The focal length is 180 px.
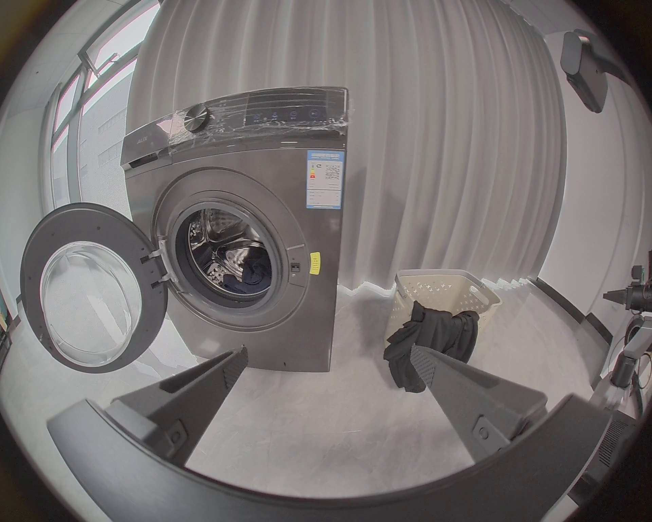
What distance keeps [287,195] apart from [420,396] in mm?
777

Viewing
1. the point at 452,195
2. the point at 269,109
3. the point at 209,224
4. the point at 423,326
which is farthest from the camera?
the point at 452,195

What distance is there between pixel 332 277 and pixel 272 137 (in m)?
0.314

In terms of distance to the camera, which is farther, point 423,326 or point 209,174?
point 423,326

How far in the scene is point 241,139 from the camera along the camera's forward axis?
0.885 ft

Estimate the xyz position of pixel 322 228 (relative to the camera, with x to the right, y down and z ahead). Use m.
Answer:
(-0.007, -0.065, 0.356)

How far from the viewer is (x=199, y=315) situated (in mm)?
475

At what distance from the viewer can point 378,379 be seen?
583mm

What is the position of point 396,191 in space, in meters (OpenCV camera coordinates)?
(0.374, -0.367, 0.856)

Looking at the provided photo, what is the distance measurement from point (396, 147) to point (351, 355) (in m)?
1.012

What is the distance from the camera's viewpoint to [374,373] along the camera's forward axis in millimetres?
608

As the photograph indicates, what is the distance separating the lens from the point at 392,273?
1.040 m

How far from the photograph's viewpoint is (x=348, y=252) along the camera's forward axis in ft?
3.293

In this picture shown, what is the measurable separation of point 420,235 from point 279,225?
87.9 centimetres

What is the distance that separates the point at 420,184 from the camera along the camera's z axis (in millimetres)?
845

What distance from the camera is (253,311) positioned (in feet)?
1.518

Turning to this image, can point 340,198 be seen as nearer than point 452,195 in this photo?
Yes

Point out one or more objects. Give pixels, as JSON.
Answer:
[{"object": "round door", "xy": [89, 293]}]
